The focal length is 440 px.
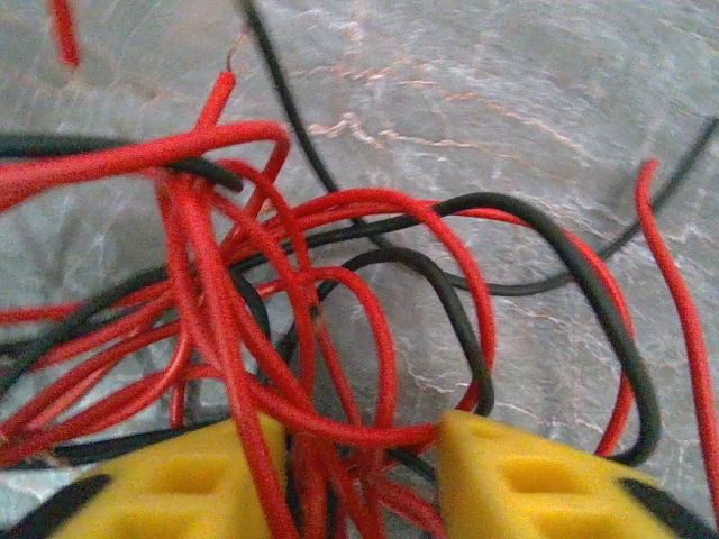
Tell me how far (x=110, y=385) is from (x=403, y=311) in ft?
0.26

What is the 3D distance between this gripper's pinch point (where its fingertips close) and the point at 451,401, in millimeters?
35

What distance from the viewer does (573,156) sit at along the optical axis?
0.13 meters

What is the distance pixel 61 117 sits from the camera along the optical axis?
0.399 feet

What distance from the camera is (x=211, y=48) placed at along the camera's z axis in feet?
0.41

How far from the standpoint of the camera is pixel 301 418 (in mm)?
73

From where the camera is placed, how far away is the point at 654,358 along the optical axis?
124 millimetres

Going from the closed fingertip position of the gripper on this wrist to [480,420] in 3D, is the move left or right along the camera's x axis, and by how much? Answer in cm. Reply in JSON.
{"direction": "right", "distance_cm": 2.2}

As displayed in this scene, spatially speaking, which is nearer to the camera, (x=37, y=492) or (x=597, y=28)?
(x=37, y=492)

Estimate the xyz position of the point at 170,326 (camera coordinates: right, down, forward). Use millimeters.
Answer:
(-51, 16, 115)

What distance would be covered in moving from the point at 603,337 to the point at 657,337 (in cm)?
1.6

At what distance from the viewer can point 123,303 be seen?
11.5cm

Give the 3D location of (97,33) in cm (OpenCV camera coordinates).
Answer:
(-7.6, -6.7, 12.5)

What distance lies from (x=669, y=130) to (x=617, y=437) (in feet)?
0.30

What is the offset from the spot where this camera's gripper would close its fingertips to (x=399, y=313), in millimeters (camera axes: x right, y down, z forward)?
(9, -22, 28)

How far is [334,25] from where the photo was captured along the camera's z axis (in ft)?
0.42

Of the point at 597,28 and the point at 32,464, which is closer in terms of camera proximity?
the point at 32,464

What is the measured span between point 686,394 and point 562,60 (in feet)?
0.34

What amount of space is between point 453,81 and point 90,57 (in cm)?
10.4

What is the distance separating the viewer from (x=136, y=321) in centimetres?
11.1

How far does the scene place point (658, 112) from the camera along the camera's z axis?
0.13m

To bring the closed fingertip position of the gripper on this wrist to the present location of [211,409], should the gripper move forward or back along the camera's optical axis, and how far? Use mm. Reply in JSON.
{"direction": "forward", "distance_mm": 23}

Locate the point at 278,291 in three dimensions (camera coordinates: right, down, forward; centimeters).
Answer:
(-2.3, 0.7, 11.7)

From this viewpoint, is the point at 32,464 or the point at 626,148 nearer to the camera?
the point at 32,464

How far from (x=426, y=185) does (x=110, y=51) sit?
3.86 inches
